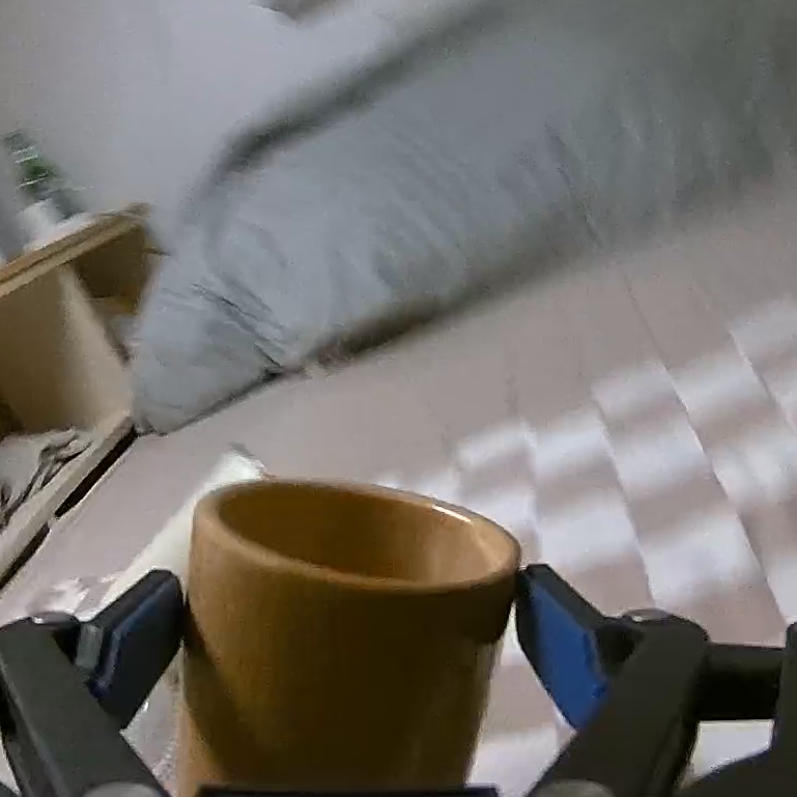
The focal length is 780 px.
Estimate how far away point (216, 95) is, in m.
1.34
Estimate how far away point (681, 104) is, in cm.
87.0
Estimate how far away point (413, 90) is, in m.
1.08
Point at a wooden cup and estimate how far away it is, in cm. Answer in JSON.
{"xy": [346, 613], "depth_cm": 10.6}
